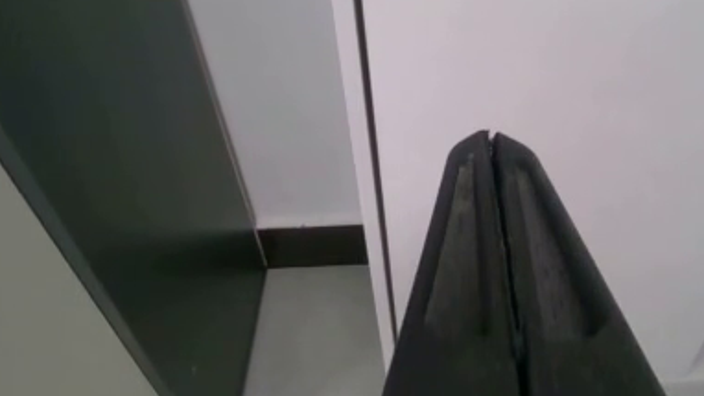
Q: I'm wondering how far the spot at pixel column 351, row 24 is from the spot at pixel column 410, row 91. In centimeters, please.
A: 4.6 centimeters.
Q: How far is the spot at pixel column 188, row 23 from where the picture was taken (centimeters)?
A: 59.1 centimeters.
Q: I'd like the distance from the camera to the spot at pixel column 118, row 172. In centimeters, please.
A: 46.0 centimeters.
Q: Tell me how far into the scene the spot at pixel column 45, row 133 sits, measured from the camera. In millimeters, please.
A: 378 millimeters.
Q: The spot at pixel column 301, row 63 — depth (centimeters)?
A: 62.1 centimeters.
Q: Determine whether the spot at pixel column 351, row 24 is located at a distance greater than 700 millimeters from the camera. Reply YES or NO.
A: NO.
